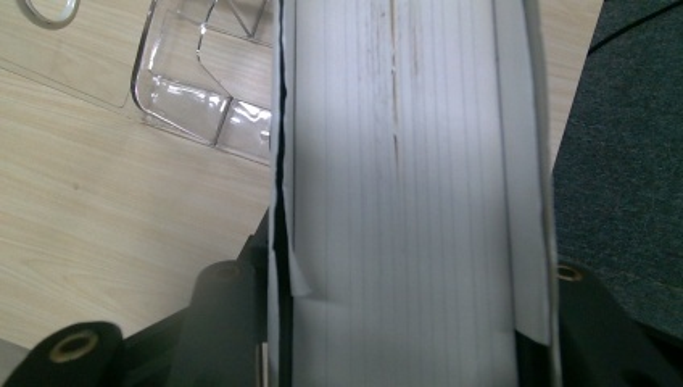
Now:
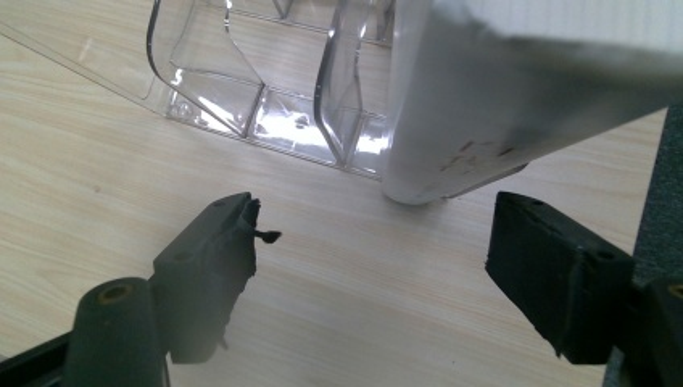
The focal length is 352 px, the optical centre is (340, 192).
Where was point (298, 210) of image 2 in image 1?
[261, 210]
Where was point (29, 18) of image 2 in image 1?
[3, 19]
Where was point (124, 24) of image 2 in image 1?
[100, 32]
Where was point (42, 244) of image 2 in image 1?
[24, 235]
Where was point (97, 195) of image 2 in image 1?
[76, 192]
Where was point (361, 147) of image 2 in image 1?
hidden
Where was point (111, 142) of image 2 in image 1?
[89, 143]
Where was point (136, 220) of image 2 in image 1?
[114, 215]
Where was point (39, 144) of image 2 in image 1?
[17, 142]
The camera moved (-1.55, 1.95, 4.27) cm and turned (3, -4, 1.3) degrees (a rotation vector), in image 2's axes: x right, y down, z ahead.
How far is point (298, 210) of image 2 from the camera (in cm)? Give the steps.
In image 1: (261, 210)
Lens distortion: small
Without the rotation = (261, 210) rotated by (-3, 4, -1.3) degrees = (287, 230)
Parallax in y = 230 - 210 = 20 px
Pixels from centre = 230 - 192 = 38 px
Depth = (focal length * move down - pixels from centre * move ahead) / parallax = (352 * 1.95 - 38 * 4.27) / 20 = (686.4 - 162.26) / 20 = 524.14 / 20 = 26.2 cm
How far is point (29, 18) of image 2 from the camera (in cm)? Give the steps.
In image 1: (3, 19)
Lens distortion: small
Without the rotation = (3, 19) rotated by (-3, 4, -1.3) degrees = (51, 58)
Parallax in y = 58 - 18 = 40 px
Pixels from centre = 58 - 192 = -134 px
Depth = (focal length * move down - pixels from centre * move ahead) / parallax = (352 * 1.95 - (-134) * 4.27) / 40 = (686.4 - (-572.18)) / 40 = 1258.58 / 40 = 31.5 cm
